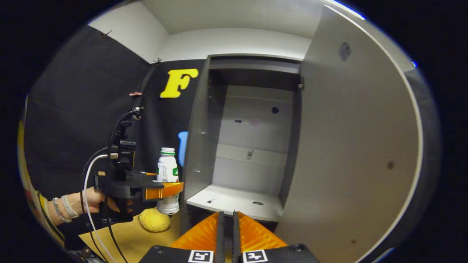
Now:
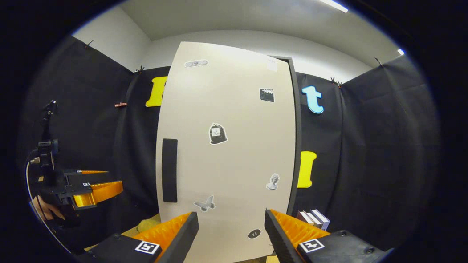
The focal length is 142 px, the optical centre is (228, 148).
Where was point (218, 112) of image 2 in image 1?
moved
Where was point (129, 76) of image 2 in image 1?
[146, 67]
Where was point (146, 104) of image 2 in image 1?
[161, 95]
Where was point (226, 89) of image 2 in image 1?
moved
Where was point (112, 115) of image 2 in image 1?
[126, 103]
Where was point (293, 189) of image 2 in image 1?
moved
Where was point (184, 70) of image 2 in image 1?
moved
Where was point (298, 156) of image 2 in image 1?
moved
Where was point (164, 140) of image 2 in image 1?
moved
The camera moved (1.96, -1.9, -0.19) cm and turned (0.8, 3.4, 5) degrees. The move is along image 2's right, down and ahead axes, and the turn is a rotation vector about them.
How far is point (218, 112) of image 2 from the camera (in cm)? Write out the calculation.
Match in image 1: it moved, so can't triangulate
Estimated depth: about 30.1 cm
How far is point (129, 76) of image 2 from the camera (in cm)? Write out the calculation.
Match in image 1: (146, 67)
Lens distortion: too large to triangulate
Estimated depth: about 85.5 cm
